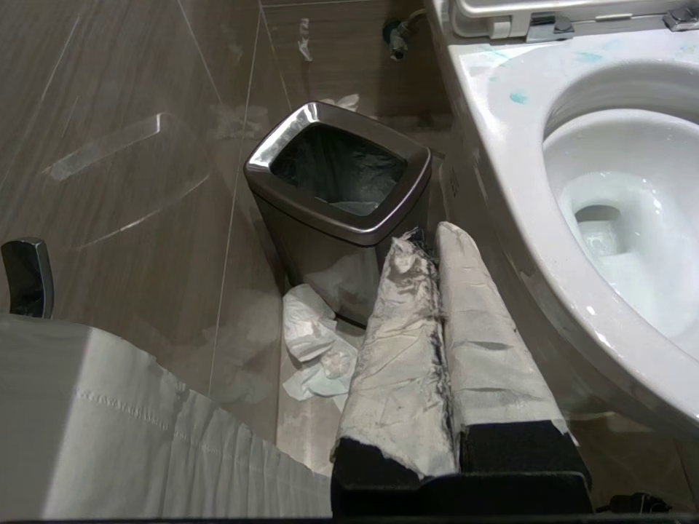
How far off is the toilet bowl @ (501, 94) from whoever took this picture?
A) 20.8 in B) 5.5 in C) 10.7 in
A

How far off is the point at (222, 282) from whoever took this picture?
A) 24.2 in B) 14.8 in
A

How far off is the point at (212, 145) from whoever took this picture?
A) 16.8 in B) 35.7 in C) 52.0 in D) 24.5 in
D

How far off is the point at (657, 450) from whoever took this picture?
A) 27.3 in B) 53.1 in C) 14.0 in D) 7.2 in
A

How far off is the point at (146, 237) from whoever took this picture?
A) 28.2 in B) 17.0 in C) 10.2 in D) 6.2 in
B

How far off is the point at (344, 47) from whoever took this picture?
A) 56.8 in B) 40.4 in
B

